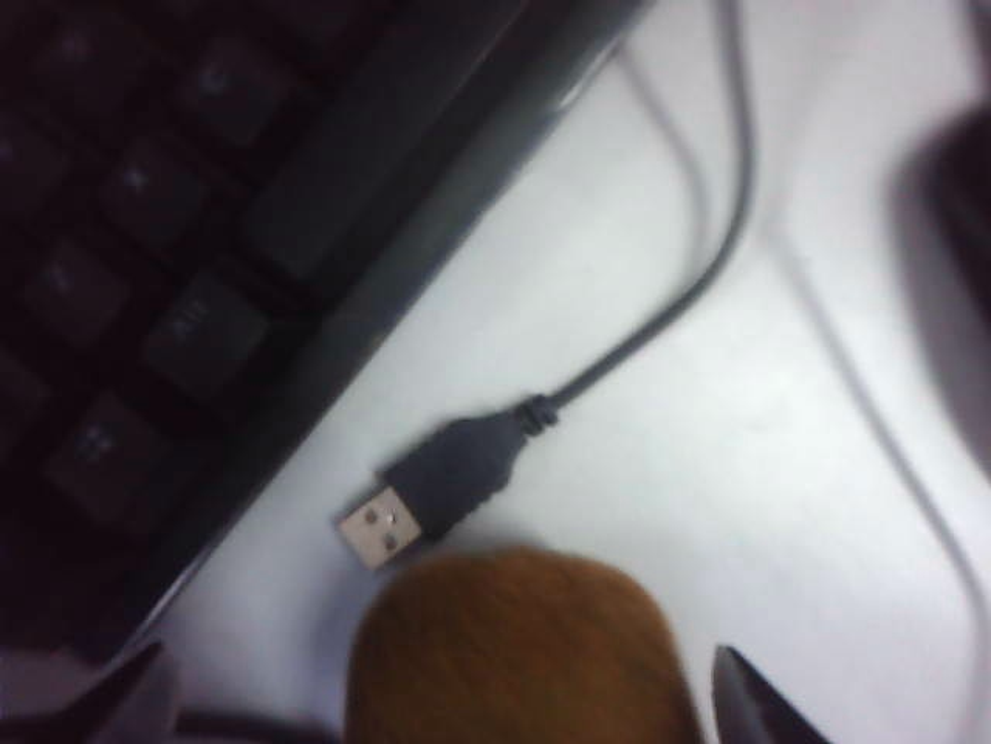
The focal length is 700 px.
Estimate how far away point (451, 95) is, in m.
0.111
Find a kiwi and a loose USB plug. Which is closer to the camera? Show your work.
Kiwi: at (517, 653), depth ≈ 10.3 cm
Loose USB plug: at (418, 495), depth ≈ 13.2 cm
Comparison: 10.3 < 13.2
Closer: kiwi
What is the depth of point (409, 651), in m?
0.108
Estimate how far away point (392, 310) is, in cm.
12.0
